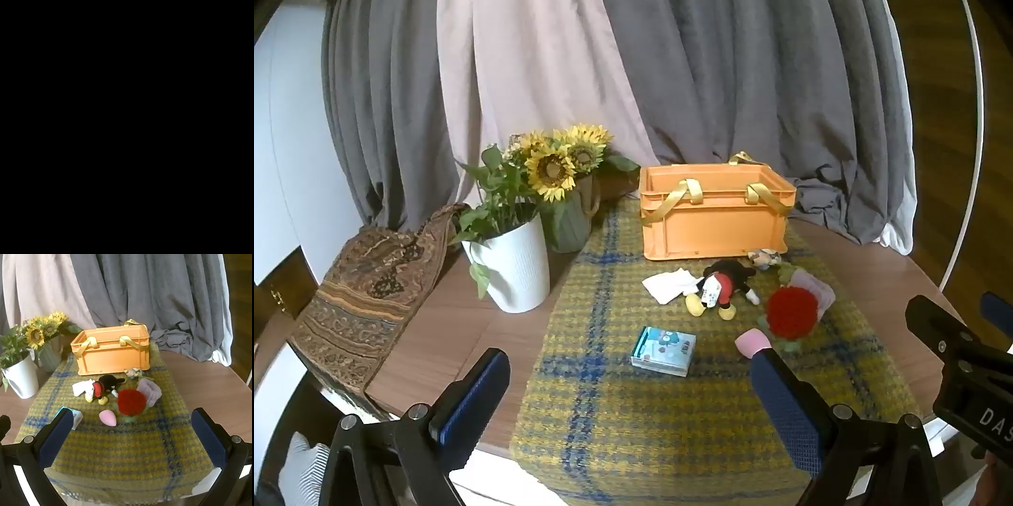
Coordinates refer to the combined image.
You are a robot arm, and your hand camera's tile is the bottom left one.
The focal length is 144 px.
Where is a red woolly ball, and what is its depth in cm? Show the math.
Pixel: (131, 401)
Edge pixels: (117, 402), (146, 402)
Apparent size = 146 - 117 = 29 px
Physical size ≈ 7.6 cm
Distance from the camera = focal length × physical size / apparent size = 144 × 7.6 / 29 = 37.7 cm
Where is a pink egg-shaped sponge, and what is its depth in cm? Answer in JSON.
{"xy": [108, 417], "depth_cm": 34.1}
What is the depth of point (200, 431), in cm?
8.4
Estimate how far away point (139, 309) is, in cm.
63.3
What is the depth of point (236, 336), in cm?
48.1
